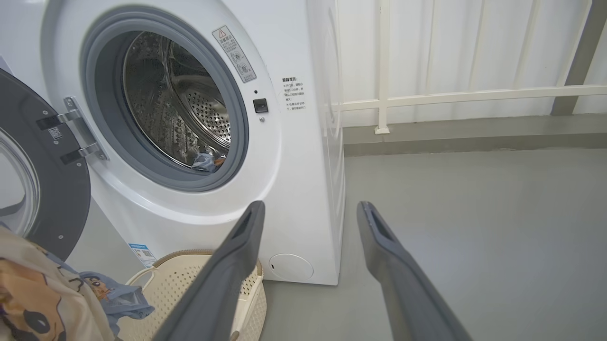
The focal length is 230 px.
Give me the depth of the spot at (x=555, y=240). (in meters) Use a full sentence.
Along the camera's viewing axis, the spot at (x=555, y=240) is 0.587 meters out.
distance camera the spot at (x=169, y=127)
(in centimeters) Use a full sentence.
Looking through the camera, the spot at (x=169, y=127) is about 61.6 centimeters away.
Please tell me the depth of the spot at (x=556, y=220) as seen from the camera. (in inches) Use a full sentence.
The spot at (x=556, y=220) has a depth from the camera of 25.2 inches.
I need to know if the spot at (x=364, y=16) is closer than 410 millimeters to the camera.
No.
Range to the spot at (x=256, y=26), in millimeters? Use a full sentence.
The depth of the spot at (x=256, y=26) is 305 millimeters.
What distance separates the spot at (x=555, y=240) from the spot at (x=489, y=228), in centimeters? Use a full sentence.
The spot at (x=489, y=228) lies at a distance from the spot at (x=555, y=240) of about 15.3 centimeters.
